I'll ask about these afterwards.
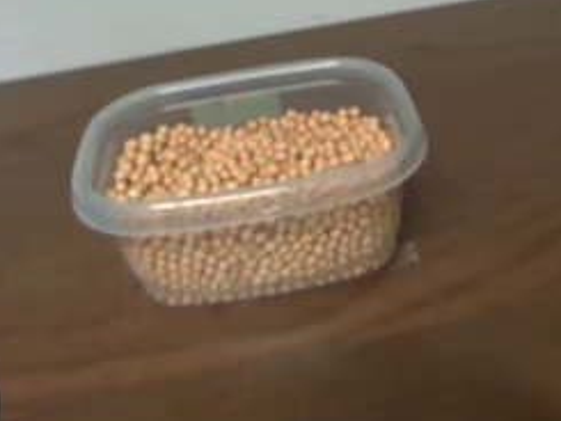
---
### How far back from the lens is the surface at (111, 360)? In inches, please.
Depth: 13.6 in.

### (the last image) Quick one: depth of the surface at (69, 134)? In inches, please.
The depth is 20.7 in.

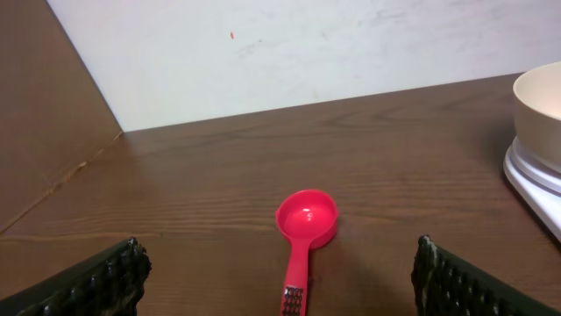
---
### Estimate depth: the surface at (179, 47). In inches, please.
Close to 23.2 in.

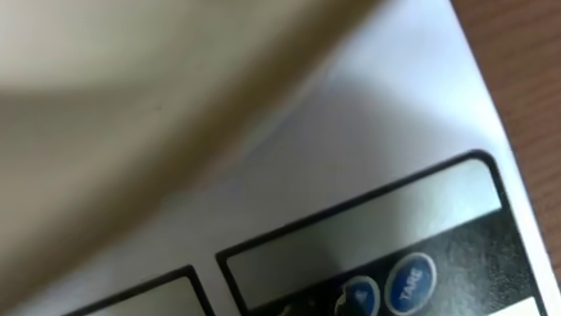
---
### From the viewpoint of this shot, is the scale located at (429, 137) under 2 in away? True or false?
False

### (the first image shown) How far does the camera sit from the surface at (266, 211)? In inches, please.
Its depth is about 12.1 in.

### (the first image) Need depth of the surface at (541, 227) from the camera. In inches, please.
Close to 14.4 in.

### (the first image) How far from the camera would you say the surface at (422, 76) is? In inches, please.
Close to 20.2 in.

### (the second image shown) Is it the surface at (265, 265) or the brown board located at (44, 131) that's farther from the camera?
Looks like the brown board located at (44, 131).

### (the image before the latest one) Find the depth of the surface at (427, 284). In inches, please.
It's about 3.4 in away.

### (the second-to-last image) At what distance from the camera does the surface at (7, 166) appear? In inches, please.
About 18.5 in.

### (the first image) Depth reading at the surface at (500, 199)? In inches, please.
Somewhere near 15.3 in.

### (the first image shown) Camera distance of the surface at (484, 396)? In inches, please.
11.5 in from the camera.

